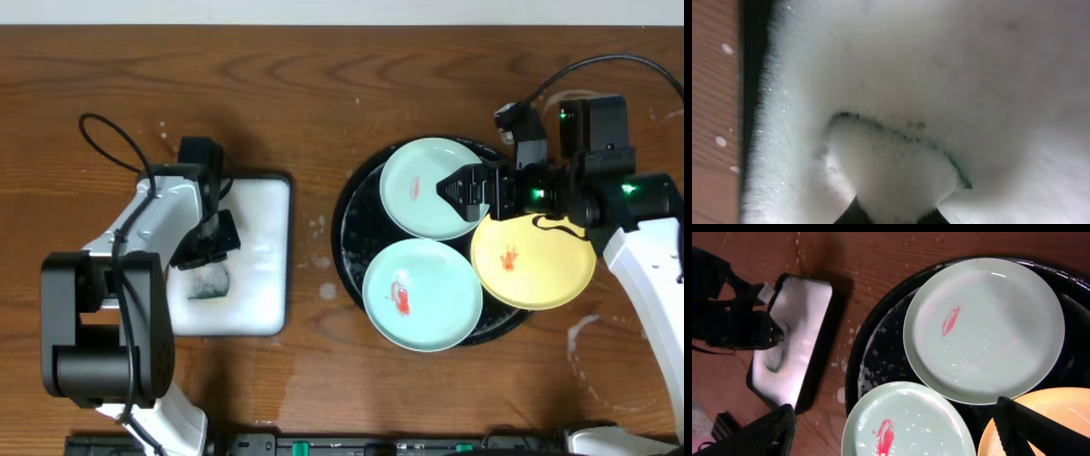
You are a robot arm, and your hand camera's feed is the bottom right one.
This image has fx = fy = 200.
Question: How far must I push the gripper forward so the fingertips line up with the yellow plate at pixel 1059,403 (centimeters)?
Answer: Approx. 9.3 centimeters

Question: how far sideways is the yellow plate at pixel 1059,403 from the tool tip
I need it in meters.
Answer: 0.177 meters right

